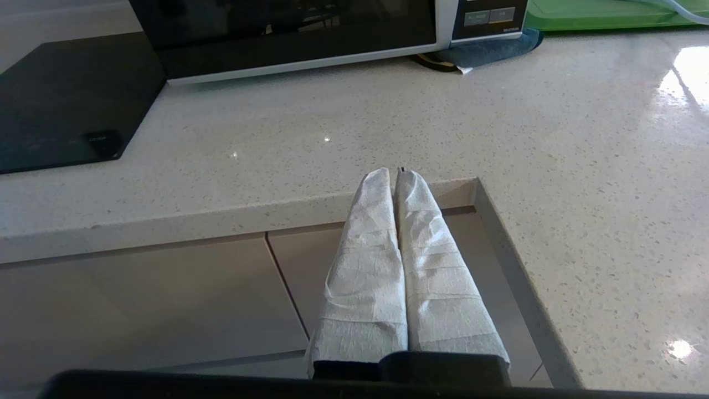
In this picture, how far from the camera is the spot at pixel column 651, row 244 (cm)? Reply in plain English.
The distance from the camera to the spot at pixel column 651, row 244 is 27.5 cm.

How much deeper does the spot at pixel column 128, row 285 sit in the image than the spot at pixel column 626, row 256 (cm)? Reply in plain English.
Taking the spot at pixel column 626, row 256 as the reference, the spot at pixel column 128, row 285 is farther away by 12.4 cm.

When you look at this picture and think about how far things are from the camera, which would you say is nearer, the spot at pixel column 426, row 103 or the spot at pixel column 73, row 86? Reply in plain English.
Comparing how far the spot at pixel column 426, row 103 and the spot at pixel column 73, row 86 are from the camera, the nearer is the spot at pixel column 426, row 103.

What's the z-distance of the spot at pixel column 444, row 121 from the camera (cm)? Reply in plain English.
Measured from the camera, the spot at pixel column 444, row 121 is 41.0 cm away.

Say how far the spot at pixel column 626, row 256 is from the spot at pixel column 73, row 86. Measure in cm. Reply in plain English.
Taking depth into account, the spot at pixel column 626, row 256 and the spot at pixel column 73, row 86 are 75.0 cm apart.

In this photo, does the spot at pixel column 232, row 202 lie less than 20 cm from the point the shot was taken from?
no

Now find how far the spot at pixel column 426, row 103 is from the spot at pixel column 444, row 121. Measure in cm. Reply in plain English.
Measured point to point, the spot at pixel column 444, row 121 and the spot at pixel column 426, row 103 are 4.4 cm apart.

